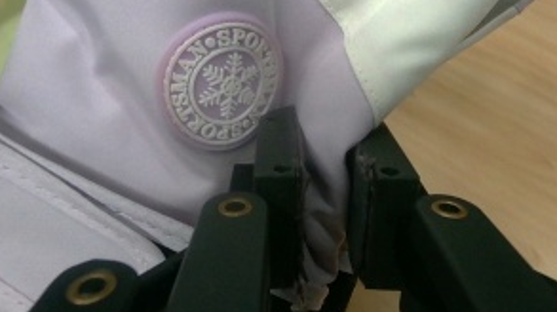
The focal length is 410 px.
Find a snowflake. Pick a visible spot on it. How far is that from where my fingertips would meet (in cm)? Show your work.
Where the fingertips would meet: at (309, 157), depth ≈ 11.2 cm
Snowflake: at (223, 84), depth ≈ 9.3 cm
Forward = object depth - fingertip depth = 9.3 - 11.2 = -1.9 cm
Right of the fingertips ≈ -2.1 cm
Down from the fingertips ≈ -1.8 cm
Distance = √(forward² + right² + down²) = √((-1.9)² + (-2.1)² + (-1.8)²) = 3.4 cm
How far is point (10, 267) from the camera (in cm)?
8.8
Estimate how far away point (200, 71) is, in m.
0.090
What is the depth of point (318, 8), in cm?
9.1
